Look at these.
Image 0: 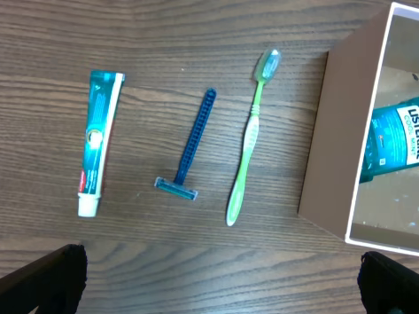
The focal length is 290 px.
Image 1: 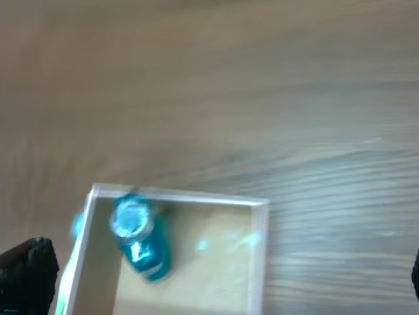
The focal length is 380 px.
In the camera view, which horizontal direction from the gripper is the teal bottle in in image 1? Left.
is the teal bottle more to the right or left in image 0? Right.
